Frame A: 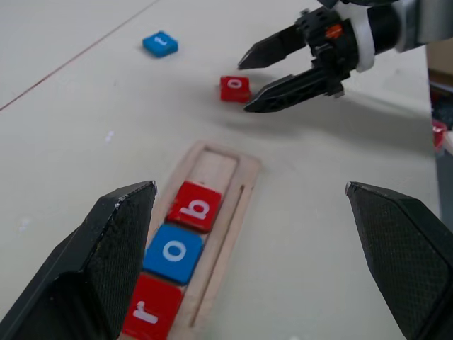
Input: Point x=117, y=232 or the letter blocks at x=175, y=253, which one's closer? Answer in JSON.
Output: {"answer": "point x=117, y=232"}
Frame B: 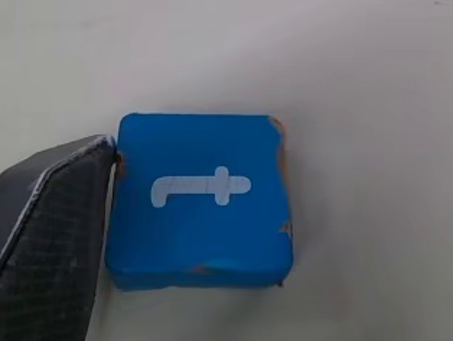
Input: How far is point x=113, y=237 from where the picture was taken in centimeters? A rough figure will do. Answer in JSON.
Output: {"answer_cm": 10}
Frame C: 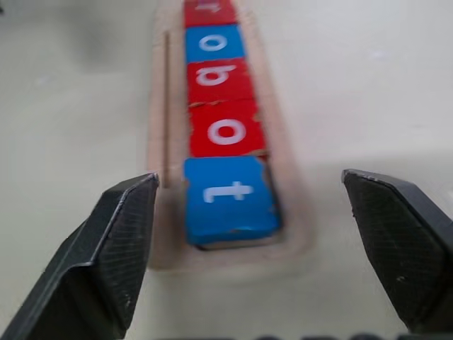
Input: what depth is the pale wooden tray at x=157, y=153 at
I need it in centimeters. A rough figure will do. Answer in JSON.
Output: {"answer_cm": 12}
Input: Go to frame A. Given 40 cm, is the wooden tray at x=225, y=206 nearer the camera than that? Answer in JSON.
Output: {"answer": true}
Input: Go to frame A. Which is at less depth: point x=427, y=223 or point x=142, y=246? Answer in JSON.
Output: {"answer": "point x=427, y=223"}
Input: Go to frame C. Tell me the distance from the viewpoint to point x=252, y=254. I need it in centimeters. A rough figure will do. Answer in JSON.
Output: {"answer_cm": 10}
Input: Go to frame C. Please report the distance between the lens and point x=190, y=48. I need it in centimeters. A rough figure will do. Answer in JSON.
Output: {"answer_cm": 15}
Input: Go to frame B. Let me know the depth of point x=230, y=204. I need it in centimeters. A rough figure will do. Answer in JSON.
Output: {"answer_cm": 10}
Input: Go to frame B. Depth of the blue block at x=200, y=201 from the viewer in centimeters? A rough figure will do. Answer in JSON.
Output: {"answer_cm": 10}
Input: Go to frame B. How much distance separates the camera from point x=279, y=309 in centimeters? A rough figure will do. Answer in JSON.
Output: {"answer_cm": 10}
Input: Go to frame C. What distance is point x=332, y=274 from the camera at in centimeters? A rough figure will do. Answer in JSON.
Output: {"answer_cm": 9}
